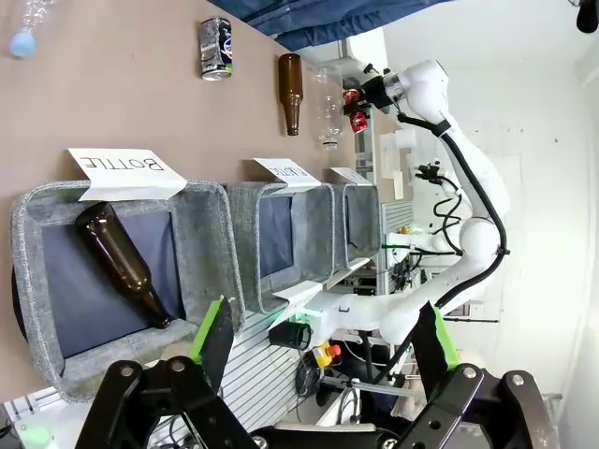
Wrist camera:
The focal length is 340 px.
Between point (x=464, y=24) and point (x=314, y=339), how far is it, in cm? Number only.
318
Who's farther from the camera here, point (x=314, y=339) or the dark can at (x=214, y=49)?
point (x=314, y=339)
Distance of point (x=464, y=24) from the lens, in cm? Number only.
258
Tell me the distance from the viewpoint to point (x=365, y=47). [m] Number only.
1.51
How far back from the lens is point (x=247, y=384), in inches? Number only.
34
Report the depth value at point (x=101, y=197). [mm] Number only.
339
